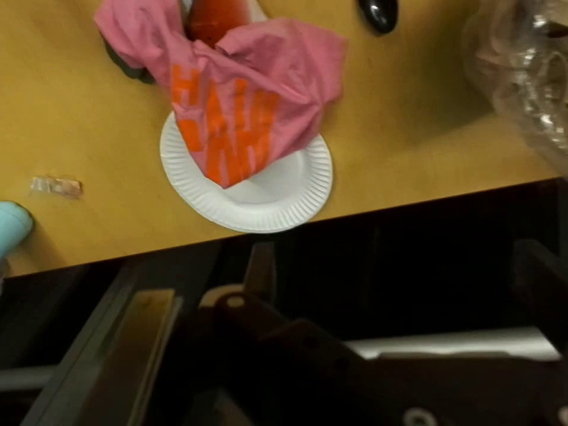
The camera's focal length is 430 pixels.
Q: Does the gap between the lens and the point at (93, 186) exceed 100cm? True or false?
A: False.
Q: Find the depth of the point at (79, 67).
A: Approx. 54.2cm.
Q: Check if the point at (109, 110) is closer to camera than the point at (238, 58). True or false?
A: False.
Q: whether the point at (365, 55) is farther from the viewer than the point at (6, 136)
True or false?
A: False.
